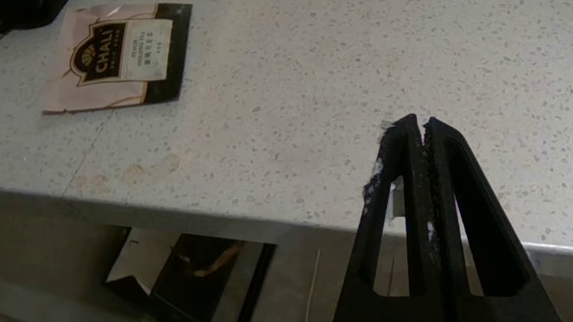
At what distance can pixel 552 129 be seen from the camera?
0.30 m

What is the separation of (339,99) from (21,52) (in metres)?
0.26

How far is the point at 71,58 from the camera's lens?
0.41 meters

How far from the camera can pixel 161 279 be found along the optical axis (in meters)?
1.06

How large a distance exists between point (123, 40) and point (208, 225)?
154 mm

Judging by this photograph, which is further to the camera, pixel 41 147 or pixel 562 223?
pixel 41 147

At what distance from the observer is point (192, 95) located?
372 mm

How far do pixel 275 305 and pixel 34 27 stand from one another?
0.86 metres

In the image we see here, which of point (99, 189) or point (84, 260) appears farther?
point (84, 260)

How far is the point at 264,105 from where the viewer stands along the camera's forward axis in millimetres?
353

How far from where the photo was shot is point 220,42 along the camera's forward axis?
1.282ft

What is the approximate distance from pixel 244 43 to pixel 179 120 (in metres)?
0.07

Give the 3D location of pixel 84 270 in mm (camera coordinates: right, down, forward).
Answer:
(-346, 192, 982)

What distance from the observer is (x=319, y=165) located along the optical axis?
0.32 meters

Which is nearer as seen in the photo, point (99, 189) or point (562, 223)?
point (562, 223)

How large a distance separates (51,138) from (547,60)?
338mm

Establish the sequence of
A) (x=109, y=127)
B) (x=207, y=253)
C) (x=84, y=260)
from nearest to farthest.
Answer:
(x=109, y=127) → (x=84, y=260) → (x=207, y=253)

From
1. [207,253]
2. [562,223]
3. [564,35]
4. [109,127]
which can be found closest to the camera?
[562,223]

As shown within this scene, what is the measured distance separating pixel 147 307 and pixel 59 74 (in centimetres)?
77.9

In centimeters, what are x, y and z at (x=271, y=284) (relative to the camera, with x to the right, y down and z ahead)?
(-3.0, 27.8, 120.0)

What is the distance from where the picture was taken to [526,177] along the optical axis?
28.4cm

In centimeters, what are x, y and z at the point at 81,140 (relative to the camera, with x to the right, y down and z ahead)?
(-13.5, -1.4, 37.8)

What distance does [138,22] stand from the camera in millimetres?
404
